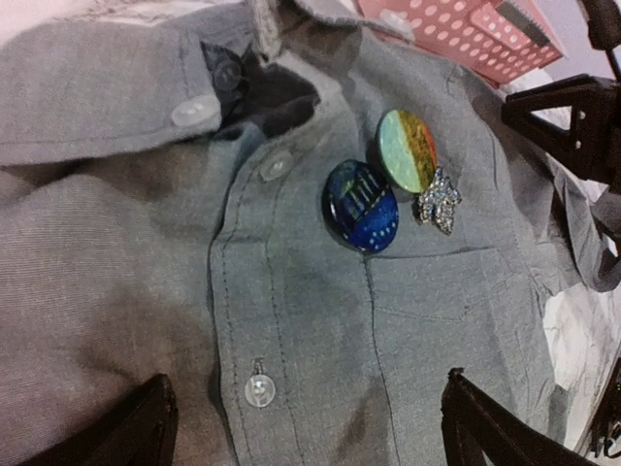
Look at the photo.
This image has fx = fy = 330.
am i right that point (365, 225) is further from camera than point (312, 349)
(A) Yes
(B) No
A
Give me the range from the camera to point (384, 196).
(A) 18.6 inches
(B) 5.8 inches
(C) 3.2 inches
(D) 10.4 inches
B
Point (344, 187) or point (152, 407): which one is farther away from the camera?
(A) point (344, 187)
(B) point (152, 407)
A
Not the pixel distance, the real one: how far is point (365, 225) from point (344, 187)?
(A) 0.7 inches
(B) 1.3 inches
A
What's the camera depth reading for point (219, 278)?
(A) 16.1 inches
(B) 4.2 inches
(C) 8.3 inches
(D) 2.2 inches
B
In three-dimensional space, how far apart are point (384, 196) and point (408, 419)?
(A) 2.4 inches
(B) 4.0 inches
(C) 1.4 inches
B
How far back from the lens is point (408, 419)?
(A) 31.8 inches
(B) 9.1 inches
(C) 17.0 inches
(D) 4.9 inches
D
